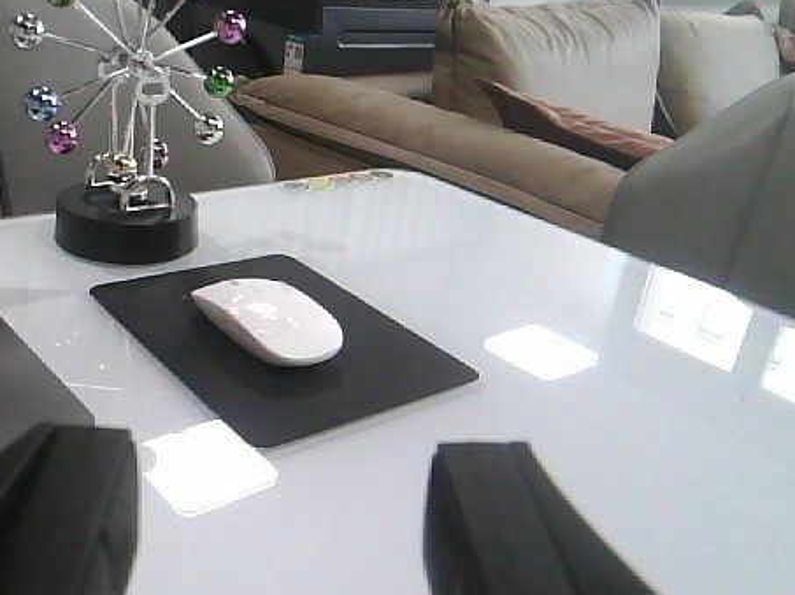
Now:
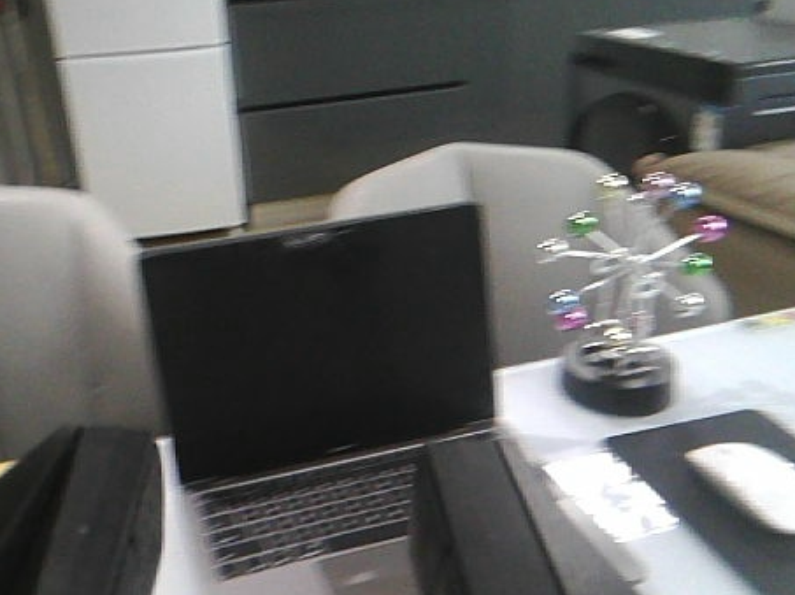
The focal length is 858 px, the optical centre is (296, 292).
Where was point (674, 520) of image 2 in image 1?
[157, 366]
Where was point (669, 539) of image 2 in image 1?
[144, 386]
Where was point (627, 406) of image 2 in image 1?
[134, 252]
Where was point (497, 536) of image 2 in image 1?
on the gripper
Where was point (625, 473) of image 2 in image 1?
[109, 320]
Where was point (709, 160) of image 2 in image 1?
[291, 81]
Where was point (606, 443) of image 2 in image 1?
[95, 291]
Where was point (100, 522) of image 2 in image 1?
on the gripper
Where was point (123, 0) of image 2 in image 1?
out of view
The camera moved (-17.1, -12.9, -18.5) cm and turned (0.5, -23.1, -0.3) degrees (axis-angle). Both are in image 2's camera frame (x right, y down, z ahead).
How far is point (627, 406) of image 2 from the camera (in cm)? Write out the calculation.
Same point in image 1: (134, 252)
Lens distortion: small
Without the rotation = (134, 252) rotated by (-0.5, 23.1, 0.3) degrees = (485, 259)
Shift in y = 259 - 406 = -147 px
Pixels from centre = 259 - 292 = -33 px
Depth = (focal length * move down - pixels from centre * move ahead) / shift = (858 * (-12.9) - (-33) * (-18.5)) / (-147) = (-11068.2 - 610.5) / (-147) = -11678.7 / (-147) = 79.4 cm
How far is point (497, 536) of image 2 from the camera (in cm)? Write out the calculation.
Same point in image 1: it moves with the camera, so can't triangulate
Estimated depth: about 9.2 cm
